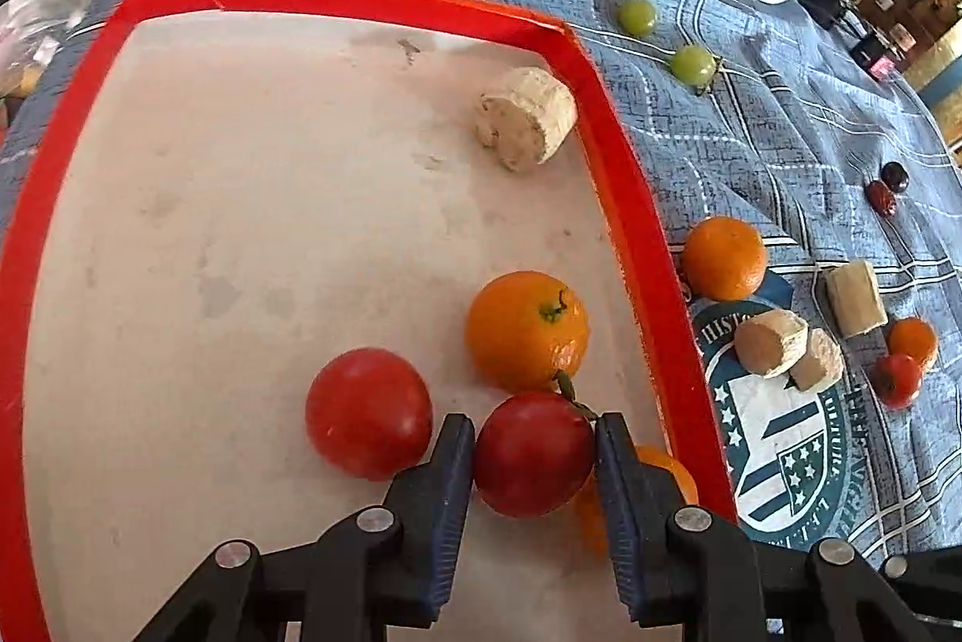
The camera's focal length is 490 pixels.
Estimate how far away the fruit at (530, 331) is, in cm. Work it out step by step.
Physical span ≈ 3.4 cm
Edge pixels: (465, 331), (589, 331)
Span in the image = 589 − 465 = 124 px
Distance from the camera = focal length × physical span / span in the image = 490 × 3.4 / 124 = 13.4 cm
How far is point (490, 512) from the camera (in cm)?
12.9
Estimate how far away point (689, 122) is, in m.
0.234
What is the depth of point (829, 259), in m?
0.247
